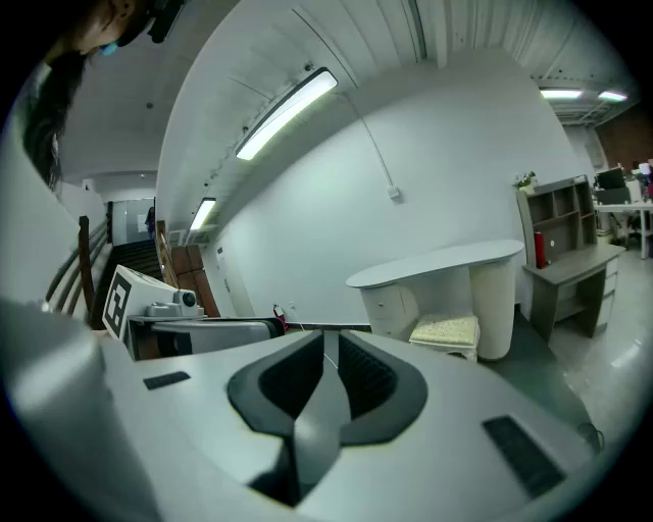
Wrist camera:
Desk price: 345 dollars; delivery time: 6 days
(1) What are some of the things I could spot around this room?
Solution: White counter, stool, shelved desk, plant, stairs, ceiling lights
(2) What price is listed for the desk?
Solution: 345 dollars
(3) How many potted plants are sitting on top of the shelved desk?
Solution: One
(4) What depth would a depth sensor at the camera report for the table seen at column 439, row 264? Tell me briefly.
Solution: 2.6 ft, roughly.
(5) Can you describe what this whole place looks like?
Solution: It is a white-walled indoor room seen through a very wide, round lens, with a dark gripper at the bottom of the view. A curved white counter and a grey desk with shelves stand along the wall, and a staircase with a wooden railing is on the left. Bright light fixtures hang from a white ceiling, and more desks can be seen in the background on the right.
